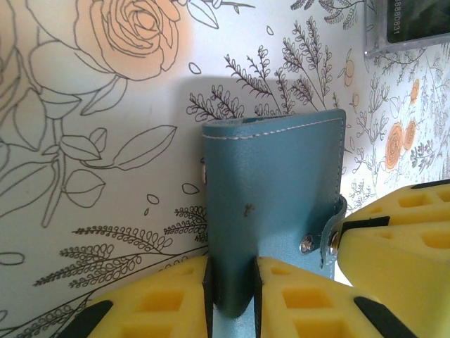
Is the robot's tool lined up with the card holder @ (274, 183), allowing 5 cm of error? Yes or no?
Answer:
Yes
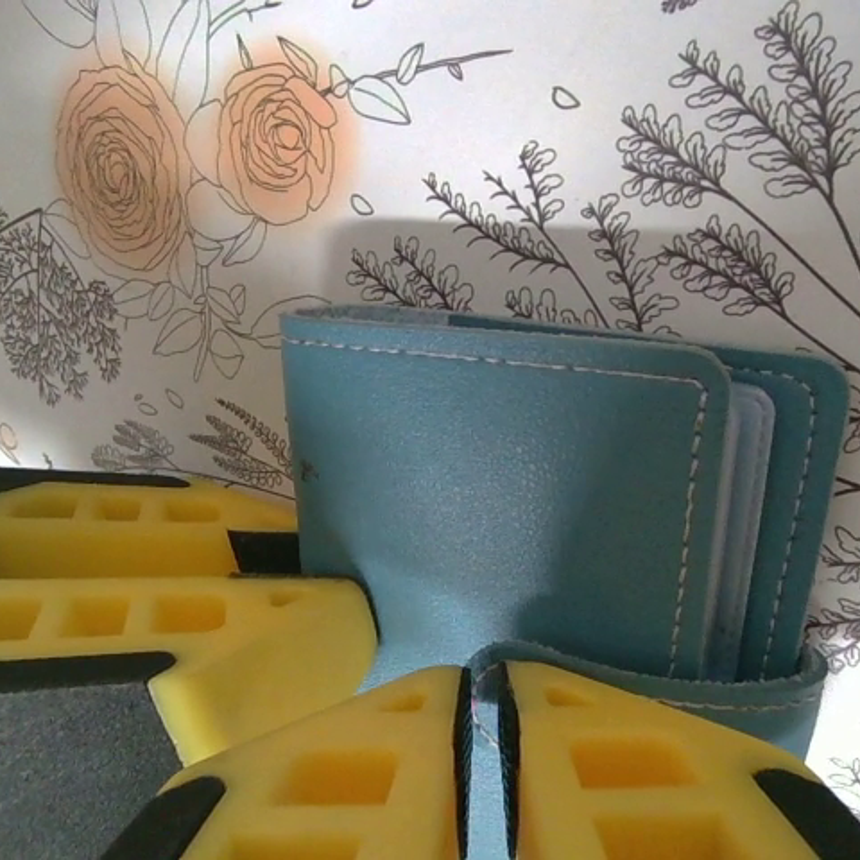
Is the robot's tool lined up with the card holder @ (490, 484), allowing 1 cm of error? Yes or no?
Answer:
No
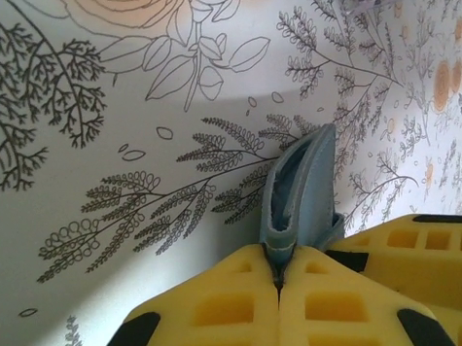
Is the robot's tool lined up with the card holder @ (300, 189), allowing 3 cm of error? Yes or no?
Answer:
Yes
